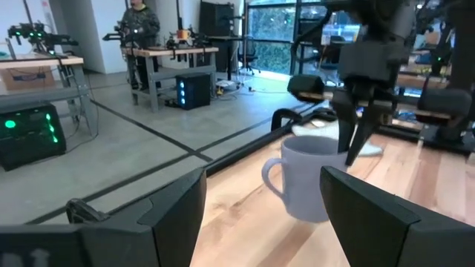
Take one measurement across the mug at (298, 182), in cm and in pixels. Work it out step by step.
Physical span ≈ 11.2 cm
Opposite edges: (288, 213), (316, 136)
Span in pixels = √((316 - 288)² + (213 - 136)²) = 82 px
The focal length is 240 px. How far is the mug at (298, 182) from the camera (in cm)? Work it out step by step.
Distance = focal length · physical span / span in pixels = 240 · 11.2 / 82 = 32.8 cm
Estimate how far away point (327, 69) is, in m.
4.437
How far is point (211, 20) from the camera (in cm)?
383.2
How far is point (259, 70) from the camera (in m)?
5.495
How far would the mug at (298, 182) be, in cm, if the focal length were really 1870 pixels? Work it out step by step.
Distance = focal length · physical span / span in pixels = 1870 · 11.2 / 82 = 255.4 cm
